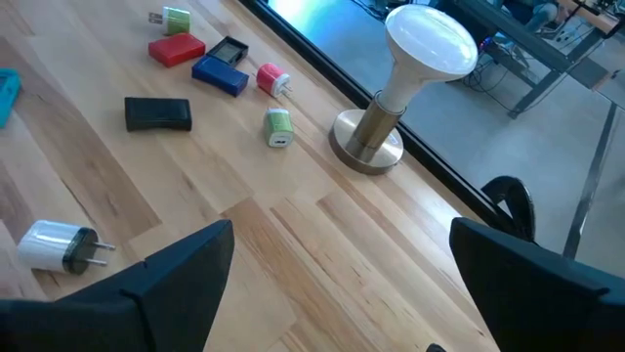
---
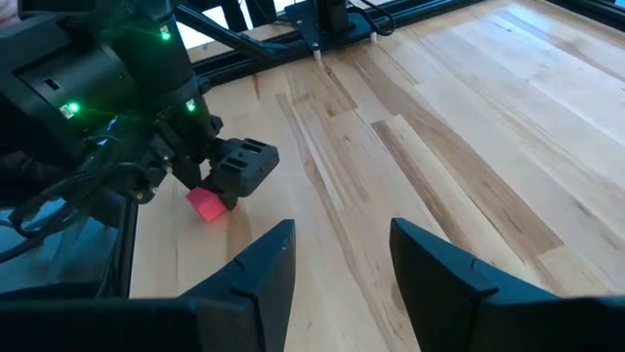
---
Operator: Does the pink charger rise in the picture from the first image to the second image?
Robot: no
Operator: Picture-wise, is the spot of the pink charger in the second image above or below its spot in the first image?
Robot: below
